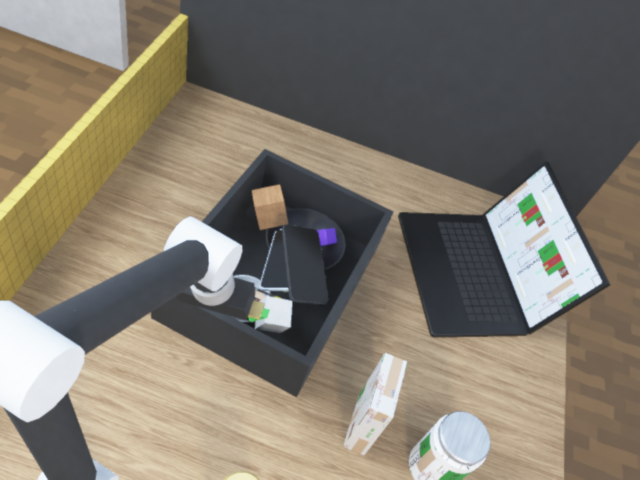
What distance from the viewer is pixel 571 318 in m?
2.215

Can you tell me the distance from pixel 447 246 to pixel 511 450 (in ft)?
1.473

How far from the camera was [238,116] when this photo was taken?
1461 mm

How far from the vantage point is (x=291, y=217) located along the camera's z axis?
1.244 metres

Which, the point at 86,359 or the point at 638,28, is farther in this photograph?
the point at 638,28

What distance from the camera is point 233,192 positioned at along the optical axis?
1141 millimetres

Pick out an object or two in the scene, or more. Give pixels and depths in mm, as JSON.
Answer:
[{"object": "box", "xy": [375, 404], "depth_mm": 875}, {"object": "block", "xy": [269, 207], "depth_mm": 1157}]

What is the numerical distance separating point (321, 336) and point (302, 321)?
0.152 m

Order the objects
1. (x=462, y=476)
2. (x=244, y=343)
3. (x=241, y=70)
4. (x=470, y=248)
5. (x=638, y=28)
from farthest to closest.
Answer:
1. (x=241, y=70)
2. (x=470, y=248)
3. (x=638, y=28)
4. (x=244, y=343)
5. (x=462, y=476)

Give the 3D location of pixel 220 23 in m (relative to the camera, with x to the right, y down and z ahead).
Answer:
(-0.228, -0.496, 1.352)

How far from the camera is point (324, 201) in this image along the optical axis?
1.244 metres

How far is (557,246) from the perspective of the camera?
120.1 cm

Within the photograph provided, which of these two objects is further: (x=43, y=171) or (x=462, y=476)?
(x=43, y=171)

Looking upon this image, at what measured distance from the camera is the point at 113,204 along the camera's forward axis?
3.986 feet

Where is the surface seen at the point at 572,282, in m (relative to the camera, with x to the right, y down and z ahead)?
(0.492, 0.083, 1.151)

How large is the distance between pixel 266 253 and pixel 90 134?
40.6 centimetres

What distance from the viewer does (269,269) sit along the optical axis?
1.101 metres

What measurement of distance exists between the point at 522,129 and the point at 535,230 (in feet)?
0.780
